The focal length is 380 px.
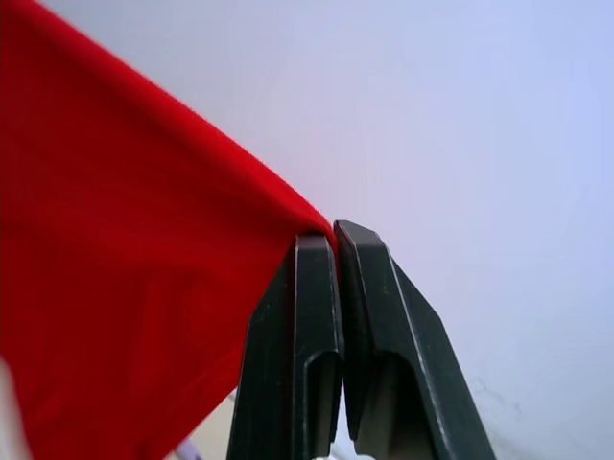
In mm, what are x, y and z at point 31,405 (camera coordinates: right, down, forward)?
(-148, 96, 199)

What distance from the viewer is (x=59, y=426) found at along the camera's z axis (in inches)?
7.26

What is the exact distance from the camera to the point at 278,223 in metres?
0.087

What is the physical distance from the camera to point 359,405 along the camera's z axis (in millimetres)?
65

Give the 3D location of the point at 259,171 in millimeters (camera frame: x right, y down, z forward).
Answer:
(-11, -13, 89)

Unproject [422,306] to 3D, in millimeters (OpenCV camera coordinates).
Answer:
(21, 14, 67)

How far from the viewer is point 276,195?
0.281ft

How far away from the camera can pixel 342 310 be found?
2.95 inches

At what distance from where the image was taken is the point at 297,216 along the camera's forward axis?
84 millimetres

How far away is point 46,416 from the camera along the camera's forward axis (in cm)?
19.1

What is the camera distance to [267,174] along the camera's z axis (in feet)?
0.293

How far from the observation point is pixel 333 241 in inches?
3.26
